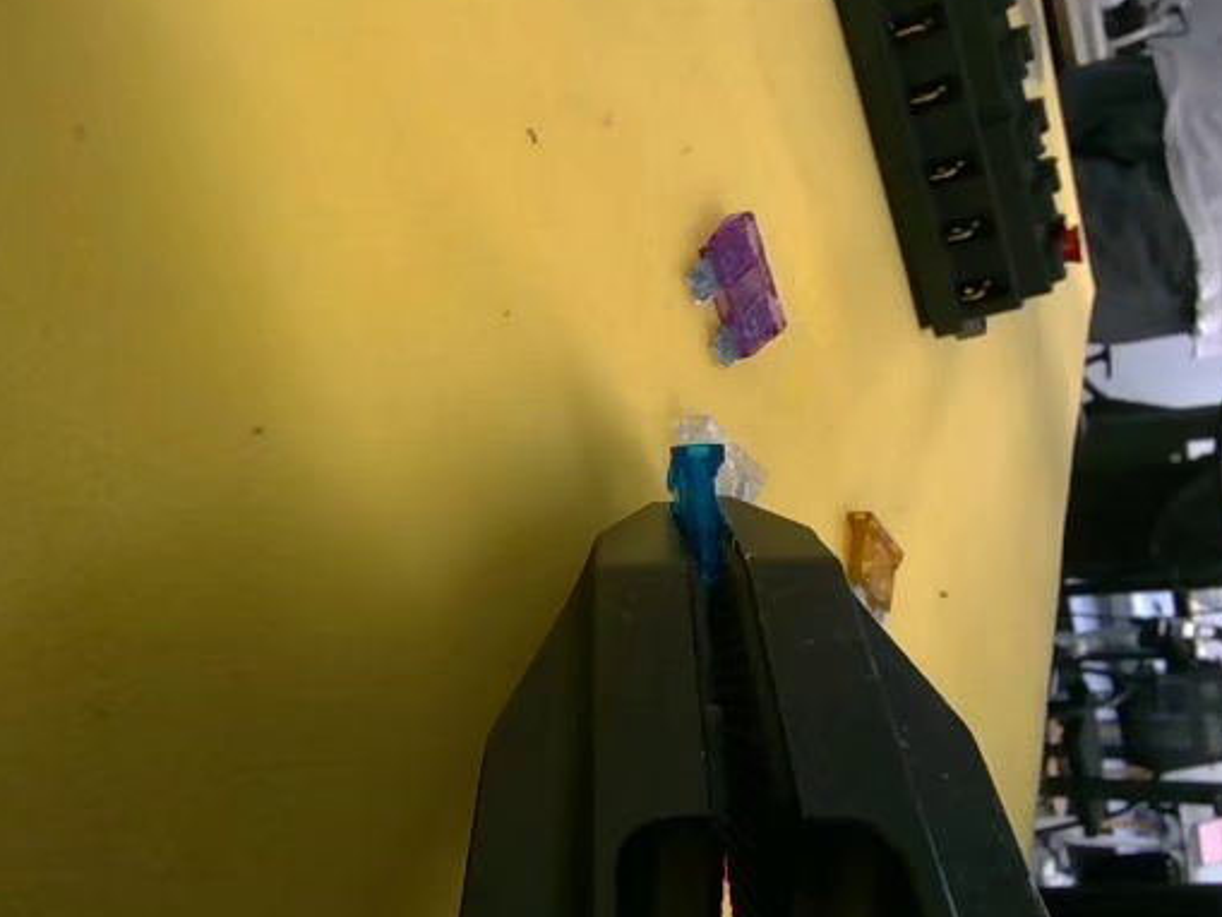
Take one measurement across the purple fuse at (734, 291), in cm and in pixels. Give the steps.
Actual size ≈ 1.8 cm
Edges: (715, 234), (754, 352)
Apparent size = √((754 - 715)² + (352 - 234)²) = 124 px
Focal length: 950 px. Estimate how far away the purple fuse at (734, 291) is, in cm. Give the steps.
Distance from the camera = focal length × actual size / apparent size = 950 × 1.8 / 124 = 13.8 cm
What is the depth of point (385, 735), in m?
0.076
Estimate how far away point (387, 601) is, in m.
0.078
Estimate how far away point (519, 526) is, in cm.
9.4
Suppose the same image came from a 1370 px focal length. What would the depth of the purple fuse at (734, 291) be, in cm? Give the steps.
Distance from the camera = focal length × actual size / apparent size = 1370 × 1.8 / 124 = 19.9 cm
